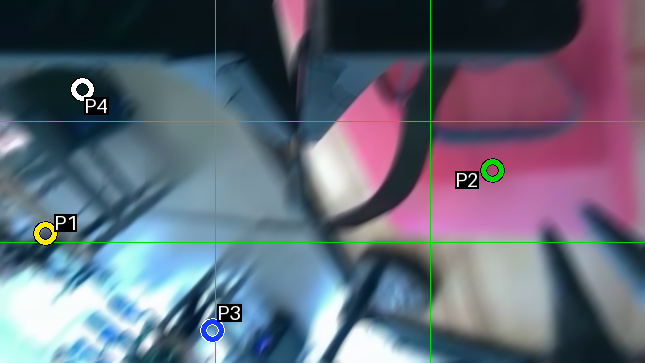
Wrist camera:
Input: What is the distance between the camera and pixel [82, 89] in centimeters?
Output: I'd say 215 centimeters.
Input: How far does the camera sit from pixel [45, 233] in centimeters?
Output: Estimated at 260 centimeters.
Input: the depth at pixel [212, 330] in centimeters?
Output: Around 323 centimeters.
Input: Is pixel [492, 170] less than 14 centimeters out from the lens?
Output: no
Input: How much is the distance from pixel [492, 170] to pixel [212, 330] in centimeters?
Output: Best guess: 349 centimeters.
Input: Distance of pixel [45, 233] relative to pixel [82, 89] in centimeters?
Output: Straight line: 129 centimeters.
